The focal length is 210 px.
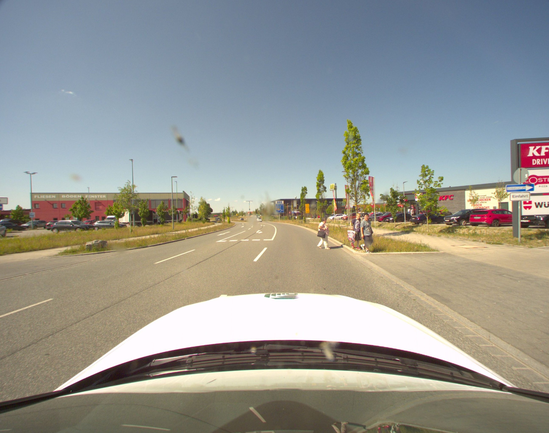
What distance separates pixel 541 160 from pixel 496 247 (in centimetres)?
528

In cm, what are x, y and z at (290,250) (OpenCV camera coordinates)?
(53, 154, 911)

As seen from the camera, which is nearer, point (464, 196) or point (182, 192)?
point (464, 196)

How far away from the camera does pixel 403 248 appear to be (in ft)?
26.9

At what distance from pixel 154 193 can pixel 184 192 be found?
1218 cm

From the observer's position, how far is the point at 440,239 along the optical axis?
10277mm

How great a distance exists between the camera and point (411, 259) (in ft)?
21.7

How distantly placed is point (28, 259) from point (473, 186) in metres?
59.3

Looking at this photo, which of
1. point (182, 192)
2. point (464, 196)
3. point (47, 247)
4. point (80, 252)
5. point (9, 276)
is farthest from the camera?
point (182, 192)

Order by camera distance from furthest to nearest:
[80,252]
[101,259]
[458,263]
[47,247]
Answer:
1. [47,247]
2. [80,252]
3. [101,259]
4. [458,263]

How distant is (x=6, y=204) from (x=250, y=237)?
12.8 metres

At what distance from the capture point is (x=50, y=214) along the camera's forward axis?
226 feet

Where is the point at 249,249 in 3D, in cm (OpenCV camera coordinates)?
(-133, 157, 943)

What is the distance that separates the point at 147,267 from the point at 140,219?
32.2 metres

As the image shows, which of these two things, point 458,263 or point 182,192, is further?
point 182,192

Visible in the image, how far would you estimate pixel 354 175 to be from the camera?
1253 cm

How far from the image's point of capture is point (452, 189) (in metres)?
44.1

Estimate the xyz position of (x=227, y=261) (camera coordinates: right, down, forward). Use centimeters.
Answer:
(-175, 155, 704)

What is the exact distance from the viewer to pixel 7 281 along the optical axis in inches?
235

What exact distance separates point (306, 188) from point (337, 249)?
2568 cm

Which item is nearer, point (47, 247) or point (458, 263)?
point (458, 263)

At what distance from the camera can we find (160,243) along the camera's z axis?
13.6m

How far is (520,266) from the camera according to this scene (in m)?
5.16
